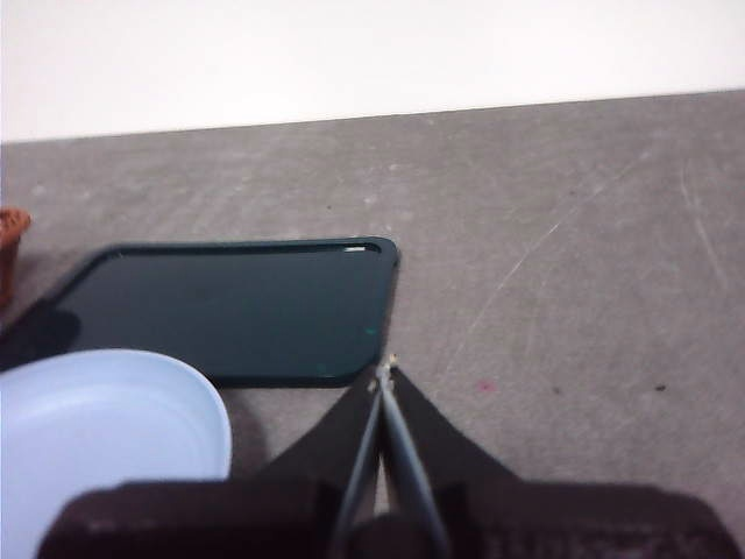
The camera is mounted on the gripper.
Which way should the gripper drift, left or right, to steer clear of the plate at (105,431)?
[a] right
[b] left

a

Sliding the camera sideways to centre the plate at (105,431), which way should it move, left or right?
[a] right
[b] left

b

